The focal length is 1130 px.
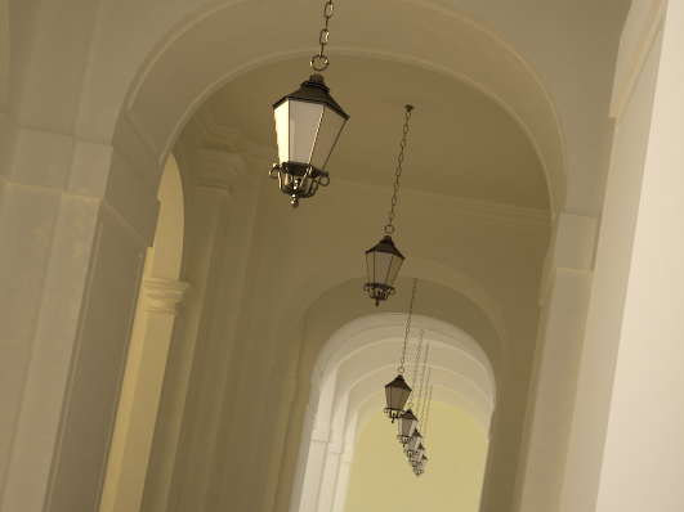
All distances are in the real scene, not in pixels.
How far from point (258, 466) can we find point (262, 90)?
590cm

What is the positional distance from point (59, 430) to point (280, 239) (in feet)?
30.4

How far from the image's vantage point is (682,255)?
4.11m

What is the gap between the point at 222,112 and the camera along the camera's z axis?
15.9 m

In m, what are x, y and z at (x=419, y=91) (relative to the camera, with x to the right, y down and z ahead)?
(0.94, -1.93, 13.91)

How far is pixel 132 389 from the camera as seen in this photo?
1568 cm

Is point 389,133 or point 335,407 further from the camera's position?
point 335,407

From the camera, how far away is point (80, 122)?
9.36m

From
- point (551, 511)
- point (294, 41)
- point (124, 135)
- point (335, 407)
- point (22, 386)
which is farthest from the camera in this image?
point (335, 407)

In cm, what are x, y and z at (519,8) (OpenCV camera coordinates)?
(142, -194, 927)

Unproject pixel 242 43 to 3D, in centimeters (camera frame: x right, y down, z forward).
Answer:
(-85, -182, 1035)

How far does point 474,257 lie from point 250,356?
377cm

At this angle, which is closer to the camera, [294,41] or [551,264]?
[551,264]

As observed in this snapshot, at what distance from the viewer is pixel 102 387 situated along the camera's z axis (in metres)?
9.70

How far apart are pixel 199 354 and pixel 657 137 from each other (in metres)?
12.4

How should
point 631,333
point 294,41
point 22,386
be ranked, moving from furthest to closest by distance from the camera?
point 294,41 → point 22,386 → point 631,333

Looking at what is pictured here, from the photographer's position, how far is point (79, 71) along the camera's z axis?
368 inches

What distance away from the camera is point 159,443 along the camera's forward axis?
15450mm

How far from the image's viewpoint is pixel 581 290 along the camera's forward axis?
341 inches

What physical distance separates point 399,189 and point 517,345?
9.82ft

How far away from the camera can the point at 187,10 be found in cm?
951

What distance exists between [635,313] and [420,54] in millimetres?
6711

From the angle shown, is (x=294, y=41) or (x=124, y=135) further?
(x=294, y=41)
